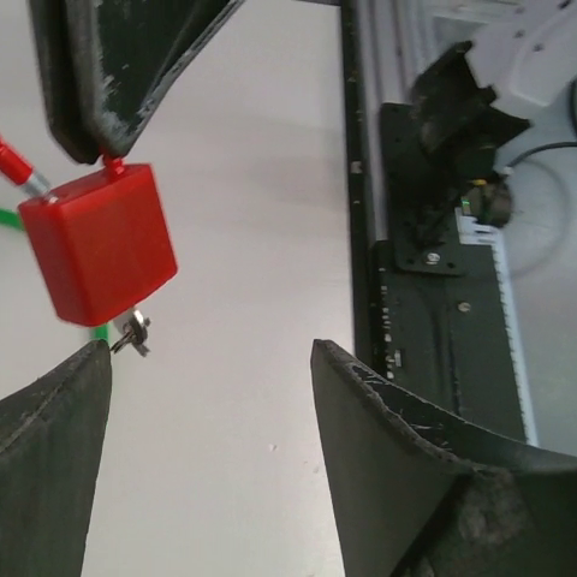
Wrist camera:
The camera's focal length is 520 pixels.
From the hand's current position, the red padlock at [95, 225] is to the left.
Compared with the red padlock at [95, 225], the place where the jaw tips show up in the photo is lower.
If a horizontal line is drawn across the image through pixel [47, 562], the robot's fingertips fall above it.
